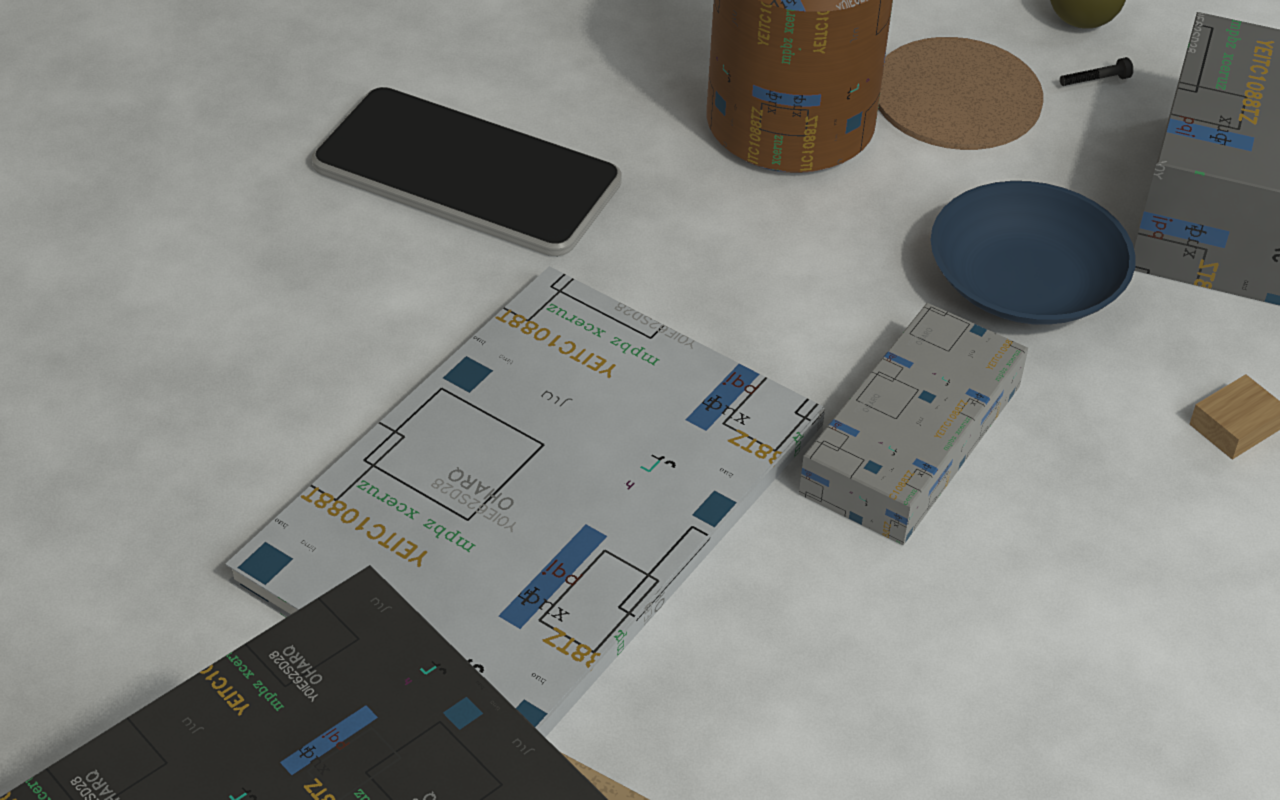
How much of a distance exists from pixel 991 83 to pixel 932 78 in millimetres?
32

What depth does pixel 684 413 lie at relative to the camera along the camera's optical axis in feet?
3.23

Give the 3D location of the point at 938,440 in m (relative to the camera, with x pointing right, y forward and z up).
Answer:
(0.131, 0.956, -0.018)

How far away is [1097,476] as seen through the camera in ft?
3.22

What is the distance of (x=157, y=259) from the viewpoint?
1.06 m

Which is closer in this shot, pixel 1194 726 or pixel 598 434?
pixel 1194 726

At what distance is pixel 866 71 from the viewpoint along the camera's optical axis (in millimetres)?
1079

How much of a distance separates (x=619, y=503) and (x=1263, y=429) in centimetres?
29.8

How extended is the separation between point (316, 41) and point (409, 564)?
0.38m

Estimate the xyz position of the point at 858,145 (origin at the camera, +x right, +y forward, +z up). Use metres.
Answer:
(0.112, 1.116, 0.130)

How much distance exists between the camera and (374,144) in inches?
43.76

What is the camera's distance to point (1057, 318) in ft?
3.34

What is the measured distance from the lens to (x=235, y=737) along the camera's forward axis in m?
0.69

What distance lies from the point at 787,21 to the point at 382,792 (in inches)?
19.67

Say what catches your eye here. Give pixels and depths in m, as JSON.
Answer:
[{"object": "block", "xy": [1237, 416], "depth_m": 0.990}, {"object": "bowl", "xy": [1032, 251], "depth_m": 1.076}]

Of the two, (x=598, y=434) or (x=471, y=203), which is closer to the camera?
(x=598, y=434)

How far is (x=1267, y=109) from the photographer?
1.05 meters

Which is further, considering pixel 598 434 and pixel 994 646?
pixel 598 434
